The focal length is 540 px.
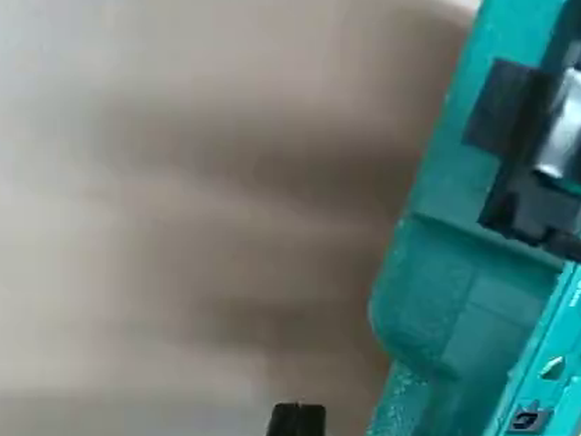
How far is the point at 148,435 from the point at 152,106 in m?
0.179

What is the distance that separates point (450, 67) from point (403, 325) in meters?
0.177

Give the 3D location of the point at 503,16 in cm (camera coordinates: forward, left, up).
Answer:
(14.0, -5.5, 5.2)

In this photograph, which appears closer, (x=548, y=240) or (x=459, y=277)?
(x=548, y=240)

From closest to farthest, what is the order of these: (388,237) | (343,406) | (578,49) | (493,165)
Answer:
(578,49) < (493,165) < (388,237) < (343,406)

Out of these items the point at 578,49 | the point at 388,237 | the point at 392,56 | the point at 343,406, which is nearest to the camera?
the point at 578,49

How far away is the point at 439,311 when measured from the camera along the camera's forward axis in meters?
0.152

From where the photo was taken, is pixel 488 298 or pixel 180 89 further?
pixel 180 89

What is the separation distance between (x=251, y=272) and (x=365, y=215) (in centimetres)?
7.0

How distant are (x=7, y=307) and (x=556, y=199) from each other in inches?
9.57

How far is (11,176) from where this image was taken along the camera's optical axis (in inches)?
9.55

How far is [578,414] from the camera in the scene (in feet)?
1.281

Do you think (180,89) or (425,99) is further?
(425,99)

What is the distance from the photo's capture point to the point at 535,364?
355 millimetres

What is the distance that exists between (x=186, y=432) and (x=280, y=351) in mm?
71

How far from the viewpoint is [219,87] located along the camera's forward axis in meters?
0.256

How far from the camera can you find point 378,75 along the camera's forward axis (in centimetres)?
27.7

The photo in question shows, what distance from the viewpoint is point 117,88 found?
244mm

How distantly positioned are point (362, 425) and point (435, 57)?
0.759 ft

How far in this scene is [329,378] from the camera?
12.83 inches

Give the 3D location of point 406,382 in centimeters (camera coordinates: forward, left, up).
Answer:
(17.2, -3.8, -5.4)

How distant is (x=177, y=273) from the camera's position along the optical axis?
276mm

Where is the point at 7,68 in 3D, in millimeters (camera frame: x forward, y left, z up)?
(231, 114, 60)
